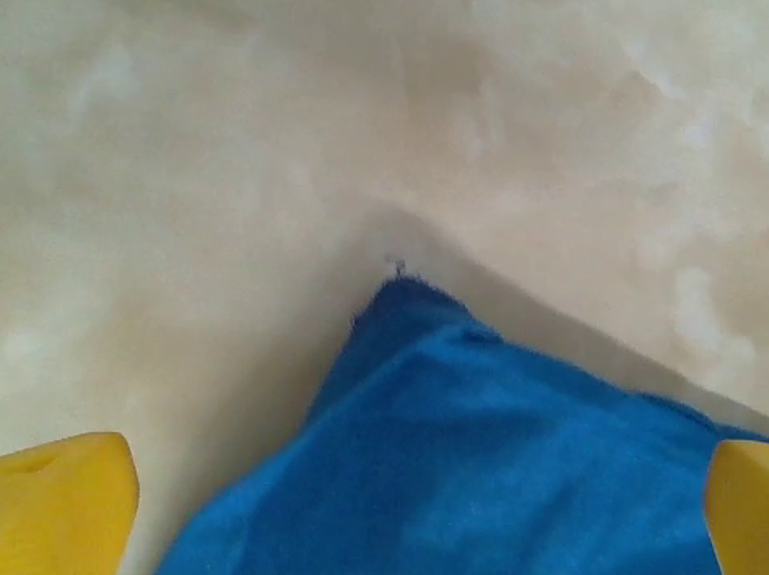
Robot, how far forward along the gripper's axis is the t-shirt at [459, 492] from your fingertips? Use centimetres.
4.0

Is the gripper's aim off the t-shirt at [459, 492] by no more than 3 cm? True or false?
false

